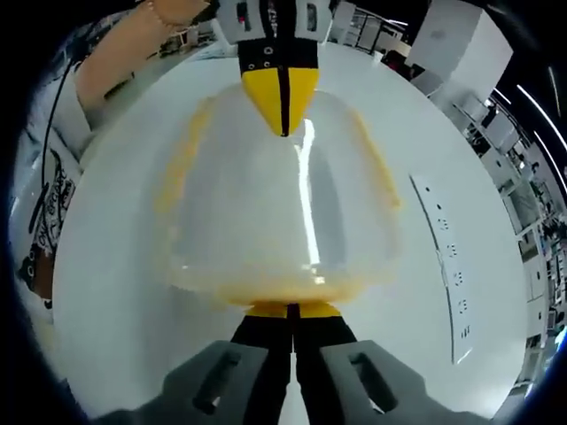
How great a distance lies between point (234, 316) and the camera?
0.427ft

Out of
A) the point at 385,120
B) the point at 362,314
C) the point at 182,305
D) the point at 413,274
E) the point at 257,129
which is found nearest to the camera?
the point at 182,305

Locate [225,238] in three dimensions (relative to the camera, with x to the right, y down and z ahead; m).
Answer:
(-0.061, 0.021, 0.161)

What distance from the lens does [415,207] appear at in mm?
221

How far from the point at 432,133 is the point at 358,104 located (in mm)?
259

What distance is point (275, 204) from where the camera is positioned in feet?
0.613

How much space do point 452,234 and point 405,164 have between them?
141mm

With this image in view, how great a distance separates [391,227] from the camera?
7.74 inches

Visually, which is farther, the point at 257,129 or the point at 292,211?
the point at 257,129

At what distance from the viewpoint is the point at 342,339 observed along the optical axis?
6.2 centimetres

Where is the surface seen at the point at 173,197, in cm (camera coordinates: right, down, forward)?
(-13.0, -2.0, 17.2)

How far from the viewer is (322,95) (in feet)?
1.113

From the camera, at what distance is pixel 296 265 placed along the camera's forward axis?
160mm

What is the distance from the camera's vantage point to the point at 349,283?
0.158m

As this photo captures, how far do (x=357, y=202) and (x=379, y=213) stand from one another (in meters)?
0.031

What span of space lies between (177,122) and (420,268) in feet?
1.322

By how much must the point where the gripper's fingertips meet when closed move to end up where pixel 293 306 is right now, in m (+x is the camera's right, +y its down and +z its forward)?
(-0.011, -0.005, -0.034)

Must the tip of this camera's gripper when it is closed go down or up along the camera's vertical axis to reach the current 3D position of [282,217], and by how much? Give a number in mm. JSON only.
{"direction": "up", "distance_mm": 53}

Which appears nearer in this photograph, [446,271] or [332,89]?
[446,271]

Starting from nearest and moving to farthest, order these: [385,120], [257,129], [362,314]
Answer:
[362,314], [257,129], [385,120]

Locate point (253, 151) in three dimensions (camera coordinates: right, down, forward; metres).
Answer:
(-0.048, -0.079, 0.219)

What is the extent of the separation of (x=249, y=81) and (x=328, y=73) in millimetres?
515

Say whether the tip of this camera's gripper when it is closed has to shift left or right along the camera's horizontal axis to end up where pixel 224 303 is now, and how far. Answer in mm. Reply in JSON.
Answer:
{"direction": "left", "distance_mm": 67}

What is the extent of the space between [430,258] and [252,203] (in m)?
0.224

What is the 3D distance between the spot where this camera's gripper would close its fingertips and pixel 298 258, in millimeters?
40

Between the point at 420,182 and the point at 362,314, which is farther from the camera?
the point at 420,182

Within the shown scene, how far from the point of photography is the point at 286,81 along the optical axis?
0.316 ft
